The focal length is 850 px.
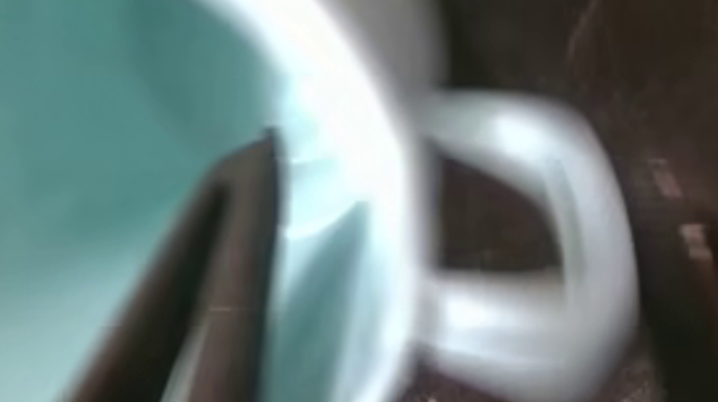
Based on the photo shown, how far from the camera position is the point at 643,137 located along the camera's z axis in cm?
16.7

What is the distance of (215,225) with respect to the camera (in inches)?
3.98

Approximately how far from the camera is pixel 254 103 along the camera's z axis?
6.84 inches

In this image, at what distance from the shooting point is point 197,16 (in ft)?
0.545

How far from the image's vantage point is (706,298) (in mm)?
89

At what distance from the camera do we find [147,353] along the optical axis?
0.285 ft

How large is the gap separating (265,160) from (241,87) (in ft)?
0.221

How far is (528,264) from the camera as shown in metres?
0.180

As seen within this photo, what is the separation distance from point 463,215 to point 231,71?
0.185ft

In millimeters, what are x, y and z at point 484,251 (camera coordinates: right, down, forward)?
(27, 11, 181)

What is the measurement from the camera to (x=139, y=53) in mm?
165

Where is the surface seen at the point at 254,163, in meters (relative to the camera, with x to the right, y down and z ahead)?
(-0.013, -0.005, 0.108)

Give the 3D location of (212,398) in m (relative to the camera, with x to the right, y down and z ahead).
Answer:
(-0.013, 0.018, 0.078)

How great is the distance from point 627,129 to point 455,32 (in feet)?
0.129

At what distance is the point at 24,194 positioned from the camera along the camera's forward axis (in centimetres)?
14.3
